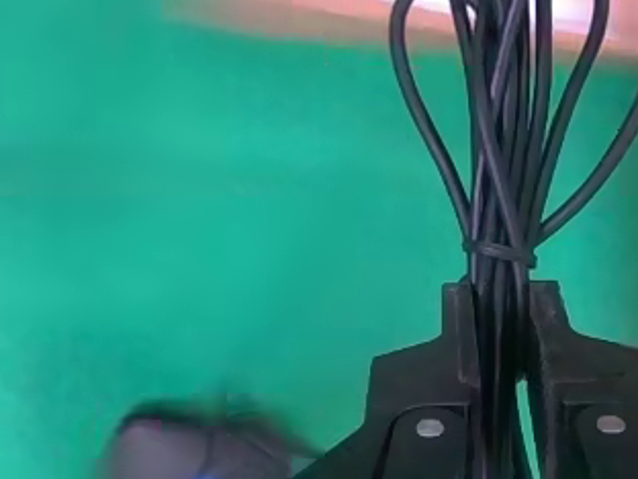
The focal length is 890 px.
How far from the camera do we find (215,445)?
33.9 cm

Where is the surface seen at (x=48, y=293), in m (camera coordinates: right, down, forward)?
(-0.090, 0.019, 0.317)

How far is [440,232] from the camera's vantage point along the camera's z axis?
14.74 inches

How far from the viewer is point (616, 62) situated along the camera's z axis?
1.212 ft

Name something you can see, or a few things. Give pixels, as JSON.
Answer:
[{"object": "cord", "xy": [524, 68]}]

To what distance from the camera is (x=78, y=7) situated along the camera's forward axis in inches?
12.47

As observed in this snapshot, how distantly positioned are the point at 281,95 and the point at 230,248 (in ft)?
0.200

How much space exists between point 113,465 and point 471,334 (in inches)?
8.84

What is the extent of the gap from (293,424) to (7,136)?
145mm

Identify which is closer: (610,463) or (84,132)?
(610,463)

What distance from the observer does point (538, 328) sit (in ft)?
0.442

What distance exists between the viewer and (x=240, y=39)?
338 millimetres

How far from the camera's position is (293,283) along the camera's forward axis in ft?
1.151

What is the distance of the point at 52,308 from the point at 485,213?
8.22 inches

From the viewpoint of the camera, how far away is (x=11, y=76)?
1.016 ft

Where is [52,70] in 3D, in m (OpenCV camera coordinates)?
(-0.086, -0.055, 0.315)

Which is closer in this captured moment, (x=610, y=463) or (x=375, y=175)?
(x=610, y=463)
